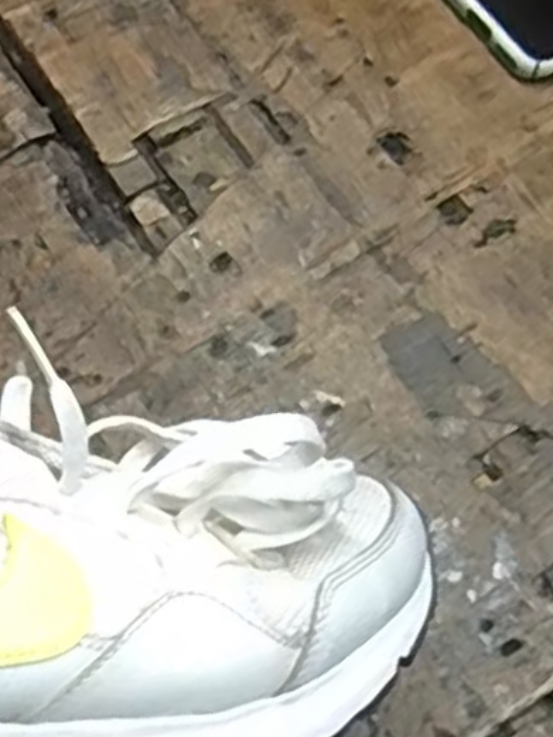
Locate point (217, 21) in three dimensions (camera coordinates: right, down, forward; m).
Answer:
(-0.028, -0.162, 0.444)

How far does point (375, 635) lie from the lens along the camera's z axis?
257 mm

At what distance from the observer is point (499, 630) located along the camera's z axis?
334 millimetres

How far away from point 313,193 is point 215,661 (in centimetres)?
23.7

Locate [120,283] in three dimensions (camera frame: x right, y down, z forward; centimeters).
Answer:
(-6.4, -3.5, 38.8)

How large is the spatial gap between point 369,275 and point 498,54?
124 millimetres

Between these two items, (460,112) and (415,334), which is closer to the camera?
(415,334)

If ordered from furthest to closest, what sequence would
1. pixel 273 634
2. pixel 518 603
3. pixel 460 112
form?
pixel 460 112 → pixel 518 603 → pixel 273 634

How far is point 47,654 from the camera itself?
0.676 ft

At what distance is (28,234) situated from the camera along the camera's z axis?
398mm

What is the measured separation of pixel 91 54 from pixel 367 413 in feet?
0.698

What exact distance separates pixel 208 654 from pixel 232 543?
0.133 feet

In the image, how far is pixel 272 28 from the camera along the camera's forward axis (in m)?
0.441

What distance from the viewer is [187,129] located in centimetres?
42.1

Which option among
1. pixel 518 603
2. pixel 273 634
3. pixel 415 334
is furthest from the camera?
pixel 415 334

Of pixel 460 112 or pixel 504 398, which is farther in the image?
pixel 460 112

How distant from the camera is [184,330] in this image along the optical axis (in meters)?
0.380

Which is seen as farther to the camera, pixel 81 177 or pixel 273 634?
pixel 81 177

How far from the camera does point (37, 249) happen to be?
0.396 meters

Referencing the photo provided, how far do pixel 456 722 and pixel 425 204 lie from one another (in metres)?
0.209

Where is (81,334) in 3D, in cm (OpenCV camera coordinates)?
(-7.9, -1.4, 38.0)

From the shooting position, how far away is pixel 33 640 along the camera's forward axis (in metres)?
0.206
